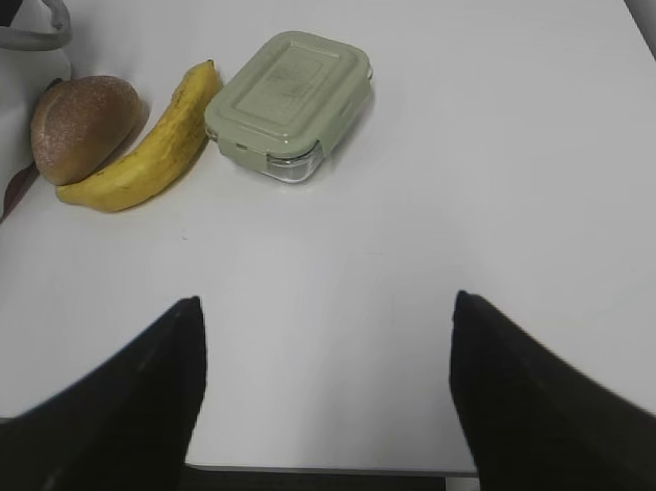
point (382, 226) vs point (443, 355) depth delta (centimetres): 6.1
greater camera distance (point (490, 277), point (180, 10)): point (180, 10)
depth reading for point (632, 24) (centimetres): 52.8
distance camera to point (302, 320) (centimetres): 36.6
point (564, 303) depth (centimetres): 35.9
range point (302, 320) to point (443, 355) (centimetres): 9.9
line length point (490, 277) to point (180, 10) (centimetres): 47.3
